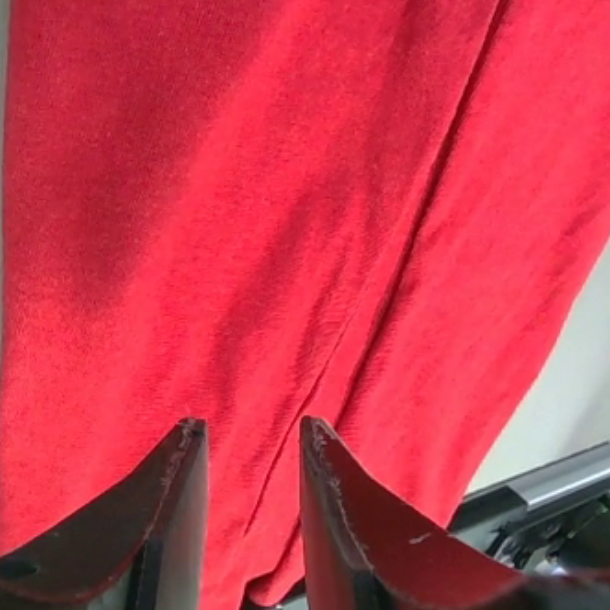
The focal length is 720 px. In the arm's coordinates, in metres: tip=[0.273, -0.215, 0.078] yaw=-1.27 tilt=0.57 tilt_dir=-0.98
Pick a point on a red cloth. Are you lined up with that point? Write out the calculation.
Red cloth: at (333, 144)
Where the gripper would land: (137, 294)
Offset right in the image: about 0.060 m
Offset up in the image: about 0.027 m
Image right, in the arm's axes = (cos(yaw), sin(yaw)) = (cos(-1.27), sin(-1.27)) = (0.296, -0.955)
Image up, in the arm's axes = (-sin(yaw), cos(yaw)) = (0.955, 0.296)
Move = offset right * image right + offset up * image up = 0.060 * (0.296, -0.955) + 0.027 * (0.955, 0.296) = (0.044, -0.049) m
New position = tip + move = (0.273, -0.215) + (0.044, -0.049) = (0.317, -0.264) m
Length of the move = sqrt(0.044^2 + (-0.049)^2) = 0.066 m
Lined up (within 0.02 m)? 0.066 >= 0.02, so no
